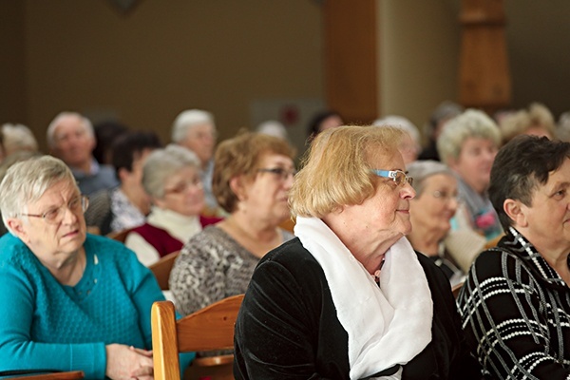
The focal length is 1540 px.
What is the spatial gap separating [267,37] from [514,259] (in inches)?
605

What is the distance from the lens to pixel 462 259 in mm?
6645

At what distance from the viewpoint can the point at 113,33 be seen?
63.6 feet

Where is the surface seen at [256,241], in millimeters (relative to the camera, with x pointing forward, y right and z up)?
(5921, -108, -199)

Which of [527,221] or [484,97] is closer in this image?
[527,221]

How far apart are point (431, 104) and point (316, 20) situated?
10.4 ft

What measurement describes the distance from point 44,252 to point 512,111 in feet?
28.5

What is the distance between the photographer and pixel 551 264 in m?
4.37

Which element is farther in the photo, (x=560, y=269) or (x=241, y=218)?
(x=241, y=218)

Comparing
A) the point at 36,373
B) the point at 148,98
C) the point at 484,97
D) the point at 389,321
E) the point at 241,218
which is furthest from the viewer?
the point at 148,98

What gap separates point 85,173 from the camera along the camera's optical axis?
11.2m

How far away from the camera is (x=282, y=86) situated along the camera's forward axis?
19358mm

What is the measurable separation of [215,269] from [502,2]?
7.97 metres

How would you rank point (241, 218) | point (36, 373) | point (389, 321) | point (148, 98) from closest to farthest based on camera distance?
point (389, 321)
point (36, 373)
point (241, 218)
point (148, 98)

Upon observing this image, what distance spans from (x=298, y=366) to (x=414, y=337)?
12.4 inches

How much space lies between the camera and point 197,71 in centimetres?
1943

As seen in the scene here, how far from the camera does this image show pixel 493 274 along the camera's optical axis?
13.6ft

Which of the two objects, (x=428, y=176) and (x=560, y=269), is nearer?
(x=560, y=269)

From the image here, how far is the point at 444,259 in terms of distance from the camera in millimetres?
6395

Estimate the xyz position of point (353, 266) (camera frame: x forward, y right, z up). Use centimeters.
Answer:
(368, 16, -18)

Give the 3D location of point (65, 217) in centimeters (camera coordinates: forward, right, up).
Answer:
(468, -67, -8)

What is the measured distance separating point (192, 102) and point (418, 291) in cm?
1579

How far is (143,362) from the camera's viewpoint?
4535mm
